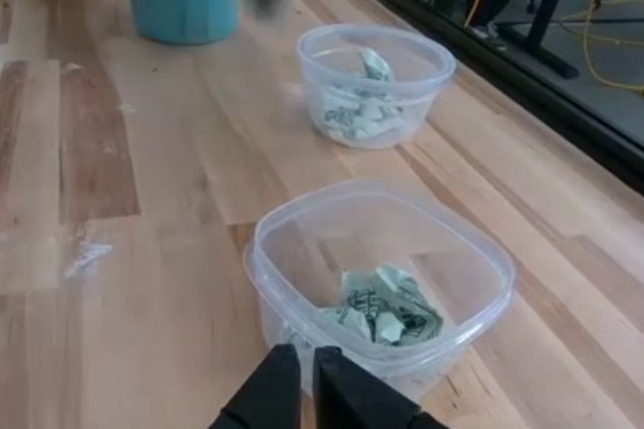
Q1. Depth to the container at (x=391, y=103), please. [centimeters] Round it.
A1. 33 cm

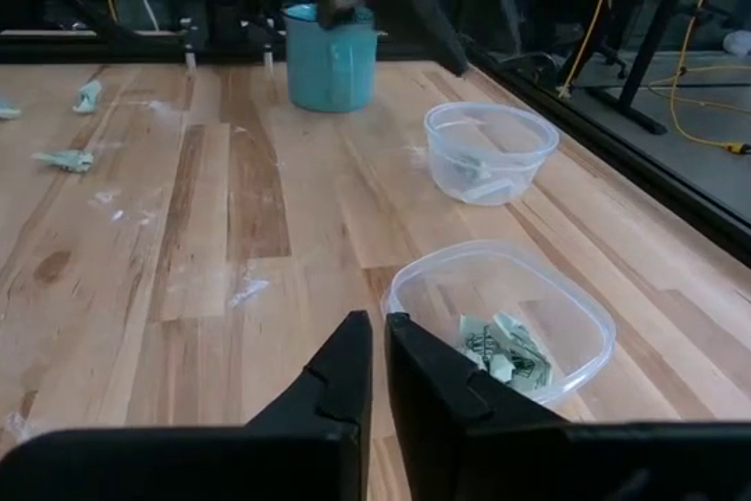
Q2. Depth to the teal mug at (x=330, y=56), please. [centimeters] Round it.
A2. 46 cm

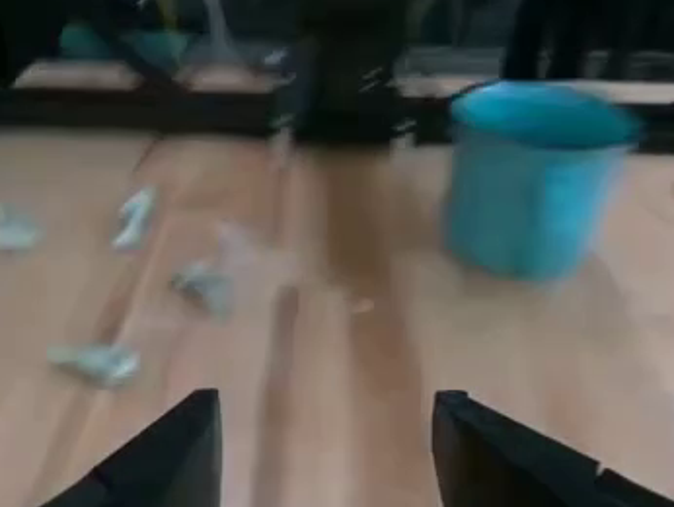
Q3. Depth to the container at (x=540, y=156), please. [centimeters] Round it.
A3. 36 cm

